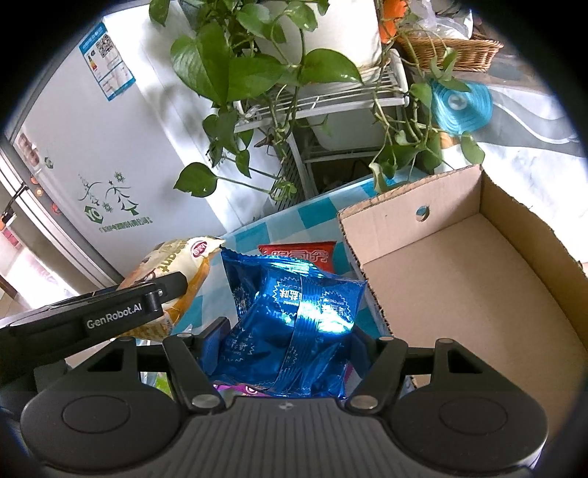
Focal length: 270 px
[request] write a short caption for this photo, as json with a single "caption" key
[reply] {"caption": "a black gripper holding a shiny blue package beside an open cardboard box"}
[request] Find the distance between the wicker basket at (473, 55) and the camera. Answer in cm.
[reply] 27.3
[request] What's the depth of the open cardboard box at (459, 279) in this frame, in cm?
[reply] 24.2
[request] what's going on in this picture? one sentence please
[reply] a black gripper holds a shiny blue package over a table with a blue and white checked cover, next to an empty cardboard box, with other packets, a white fridge-like panel and a trailing green plant on a rack behind.
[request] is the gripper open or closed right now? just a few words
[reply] closed around a package
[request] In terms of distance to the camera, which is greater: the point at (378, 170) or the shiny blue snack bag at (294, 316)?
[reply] point at (378, 170)
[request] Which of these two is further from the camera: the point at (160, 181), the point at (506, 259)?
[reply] point at (160, 181)
